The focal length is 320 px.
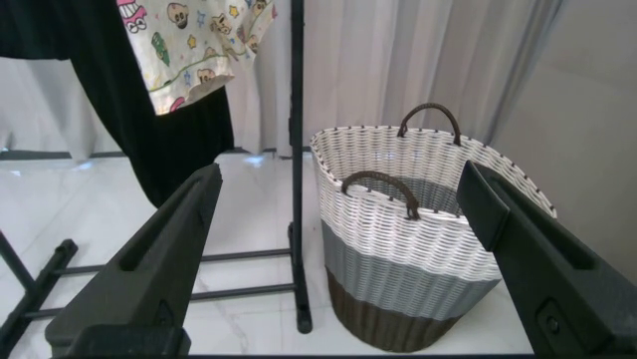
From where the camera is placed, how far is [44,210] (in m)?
1.166

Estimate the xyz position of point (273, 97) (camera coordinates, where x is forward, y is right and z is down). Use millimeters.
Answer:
(1423, -184, -367)

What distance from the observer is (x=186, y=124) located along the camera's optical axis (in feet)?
2.321

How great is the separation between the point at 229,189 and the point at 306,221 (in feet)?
1.213

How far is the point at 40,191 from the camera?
1.246 meters

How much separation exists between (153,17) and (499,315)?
107.0cm

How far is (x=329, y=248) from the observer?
746mm

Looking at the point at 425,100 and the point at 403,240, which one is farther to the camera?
the point at 425,100

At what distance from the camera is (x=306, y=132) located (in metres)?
1.591

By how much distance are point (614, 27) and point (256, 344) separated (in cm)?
138.2

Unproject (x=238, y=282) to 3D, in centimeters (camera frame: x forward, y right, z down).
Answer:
(96.0, -22.9, 30.6)

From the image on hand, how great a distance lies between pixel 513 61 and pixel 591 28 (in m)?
0.469

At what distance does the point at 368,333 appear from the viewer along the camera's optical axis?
0.782 meters

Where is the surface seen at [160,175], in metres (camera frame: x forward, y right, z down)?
(0.693, -0.333, -0.011)

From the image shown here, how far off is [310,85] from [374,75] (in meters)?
0.299

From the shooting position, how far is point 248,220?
1.187 metres

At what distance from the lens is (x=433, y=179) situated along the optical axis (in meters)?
0.849

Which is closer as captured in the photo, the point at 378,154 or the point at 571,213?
the point at 378,154

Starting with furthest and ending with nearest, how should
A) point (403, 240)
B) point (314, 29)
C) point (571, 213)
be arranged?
point (314, 29) → point (571, 213) → point (403, 240)

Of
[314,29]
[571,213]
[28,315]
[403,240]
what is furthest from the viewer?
[314,29]

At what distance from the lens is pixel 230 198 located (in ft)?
4.224

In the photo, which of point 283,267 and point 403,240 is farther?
point 283,267

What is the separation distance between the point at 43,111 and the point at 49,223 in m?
0.588
